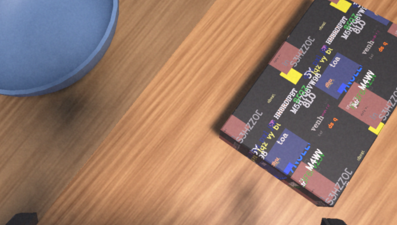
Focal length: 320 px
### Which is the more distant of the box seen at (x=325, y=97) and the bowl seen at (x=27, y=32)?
The bowl

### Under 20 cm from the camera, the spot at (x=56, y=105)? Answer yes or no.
No

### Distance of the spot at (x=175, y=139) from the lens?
23.7 cm

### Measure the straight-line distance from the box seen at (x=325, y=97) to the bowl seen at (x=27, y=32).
23.8 cm

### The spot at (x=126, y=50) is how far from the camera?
25.8 cm

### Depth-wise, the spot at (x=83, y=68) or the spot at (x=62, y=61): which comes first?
The spot at (x=83, y=68)

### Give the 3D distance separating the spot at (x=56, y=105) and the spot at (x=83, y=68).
5.6 cm

